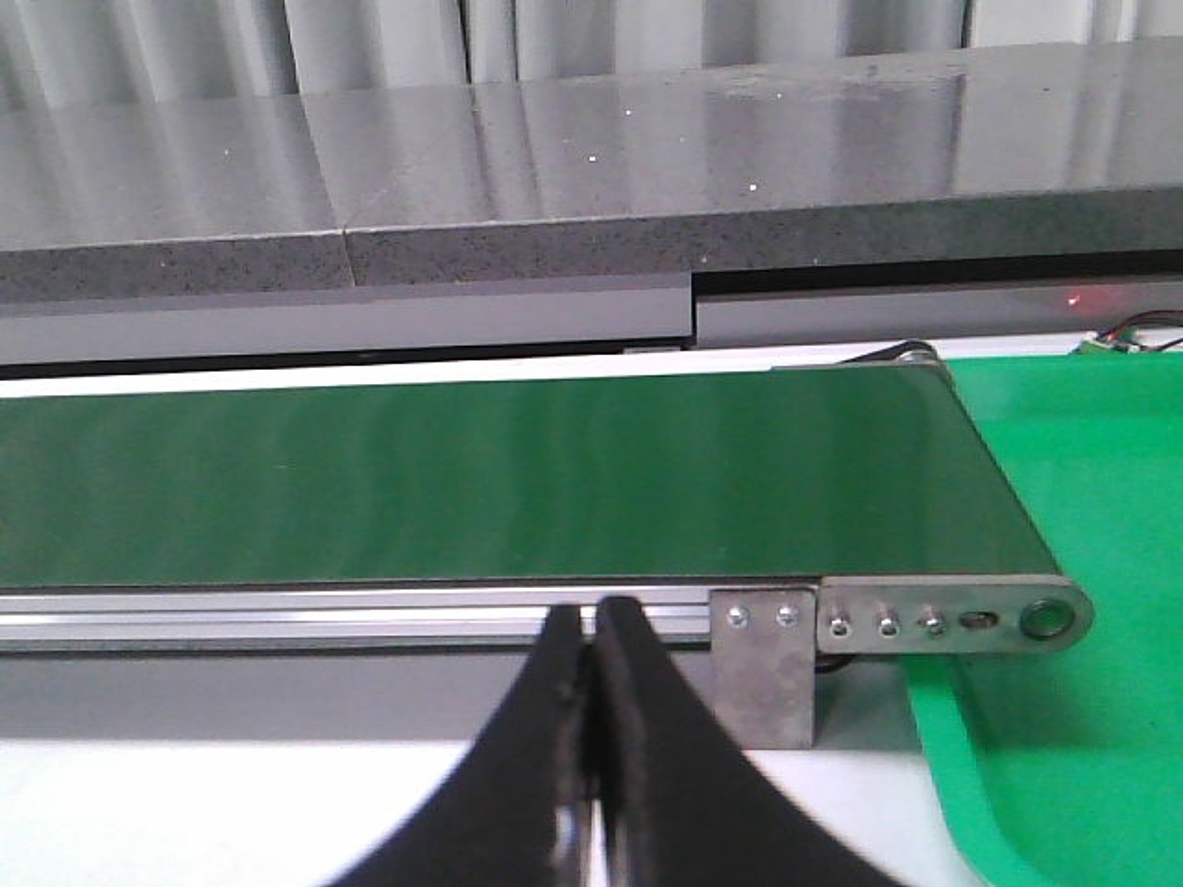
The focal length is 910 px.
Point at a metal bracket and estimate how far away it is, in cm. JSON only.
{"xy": [766, 656], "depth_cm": 29.8}
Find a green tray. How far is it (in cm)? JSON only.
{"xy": [1054, 740], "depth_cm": 30.7}
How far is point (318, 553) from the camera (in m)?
0.32
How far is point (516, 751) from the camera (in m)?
0.08
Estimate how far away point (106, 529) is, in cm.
34.4
